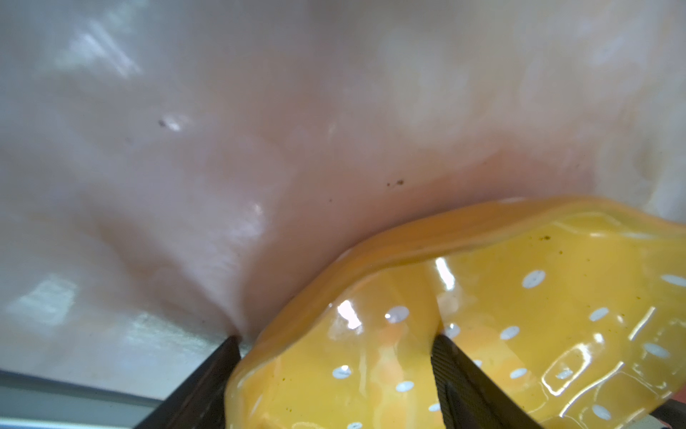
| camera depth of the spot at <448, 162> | 7.2 cm. |
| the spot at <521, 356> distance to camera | 10.7 cm. |
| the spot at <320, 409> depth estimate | 9.8 cm. |
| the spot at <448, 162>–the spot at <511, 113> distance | 2.0 cm. |
